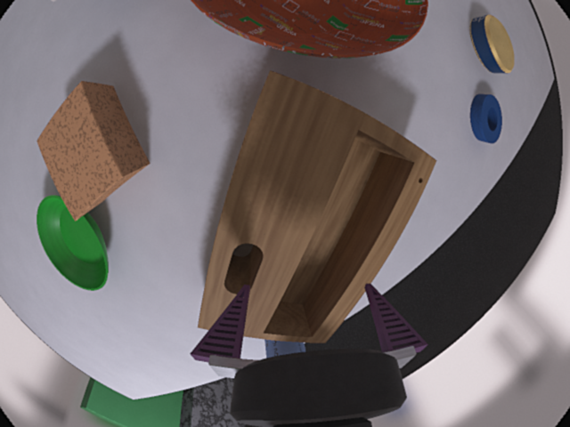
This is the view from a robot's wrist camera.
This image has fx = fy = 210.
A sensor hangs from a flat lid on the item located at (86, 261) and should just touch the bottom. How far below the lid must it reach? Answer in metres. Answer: 0.025
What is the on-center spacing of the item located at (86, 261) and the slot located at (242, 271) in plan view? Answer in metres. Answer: 0.202
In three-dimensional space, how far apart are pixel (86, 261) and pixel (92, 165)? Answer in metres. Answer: 0.158
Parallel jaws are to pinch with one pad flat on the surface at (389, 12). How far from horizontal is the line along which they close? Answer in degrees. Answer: 37
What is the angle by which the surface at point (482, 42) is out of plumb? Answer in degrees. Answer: 0
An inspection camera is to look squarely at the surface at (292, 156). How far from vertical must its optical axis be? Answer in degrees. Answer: 0
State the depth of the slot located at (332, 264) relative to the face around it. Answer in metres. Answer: 0.050
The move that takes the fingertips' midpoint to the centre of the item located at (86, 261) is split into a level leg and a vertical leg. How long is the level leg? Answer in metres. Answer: 0.247
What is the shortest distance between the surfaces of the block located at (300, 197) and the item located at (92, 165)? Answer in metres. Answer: 0.076
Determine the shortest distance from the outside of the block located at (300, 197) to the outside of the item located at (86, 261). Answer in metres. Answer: 0.106
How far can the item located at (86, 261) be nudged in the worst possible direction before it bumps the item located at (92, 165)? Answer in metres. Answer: 0.004
